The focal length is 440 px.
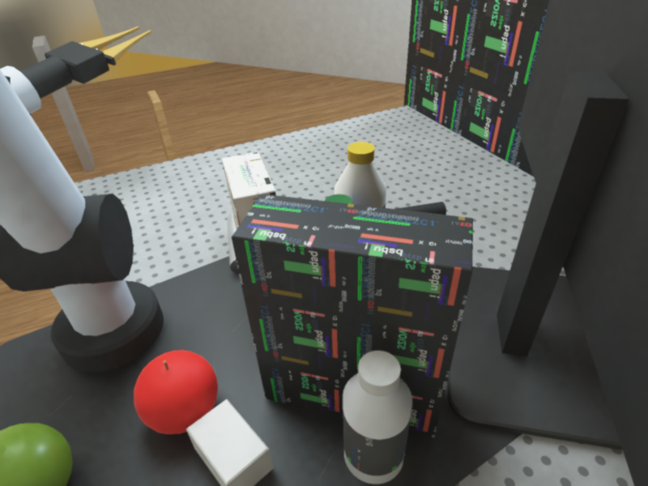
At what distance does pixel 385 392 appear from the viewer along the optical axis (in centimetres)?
30.9

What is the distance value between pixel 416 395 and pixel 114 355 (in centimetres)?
31.1

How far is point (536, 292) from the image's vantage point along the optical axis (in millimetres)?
401

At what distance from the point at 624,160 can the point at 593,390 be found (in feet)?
0.799

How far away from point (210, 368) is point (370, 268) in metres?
0.206

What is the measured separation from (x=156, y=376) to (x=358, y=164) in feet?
0.962

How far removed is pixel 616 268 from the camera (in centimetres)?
28.7

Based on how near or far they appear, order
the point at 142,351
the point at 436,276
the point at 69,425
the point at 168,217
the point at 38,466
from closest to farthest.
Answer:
the point at 436,276
the point at 38,466
the point at 69,425
the point at 142,351
the point at 168,217

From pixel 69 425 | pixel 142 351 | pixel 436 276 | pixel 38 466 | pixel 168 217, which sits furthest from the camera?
pixel 168 217

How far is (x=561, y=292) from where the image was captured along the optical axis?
0.526m

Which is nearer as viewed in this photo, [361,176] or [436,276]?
[436,276]

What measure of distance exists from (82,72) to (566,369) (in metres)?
0.769

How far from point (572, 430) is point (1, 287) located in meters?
2.250

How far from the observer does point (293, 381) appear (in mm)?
405

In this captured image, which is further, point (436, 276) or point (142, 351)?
point (142, 351)

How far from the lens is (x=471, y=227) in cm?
31.0

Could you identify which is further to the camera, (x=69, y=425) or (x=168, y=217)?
(x=168, y=217)

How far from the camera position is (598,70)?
1.142 ft

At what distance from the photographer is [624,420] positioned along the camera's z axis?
10.19 inches

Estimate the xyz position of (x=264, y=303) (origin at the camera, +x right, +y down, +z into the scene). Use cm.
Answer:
(-4.7, 4.8, 34.8)

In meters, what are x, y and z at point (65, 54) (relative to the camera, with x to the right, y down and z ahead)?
(-0.404, -0.294, 0.688)

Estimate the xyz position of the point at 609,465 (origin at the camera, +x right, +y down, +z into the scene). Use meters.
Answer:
(0.245, 0.191, 0.378)

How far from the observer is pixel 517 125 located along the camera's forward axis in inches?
29.79
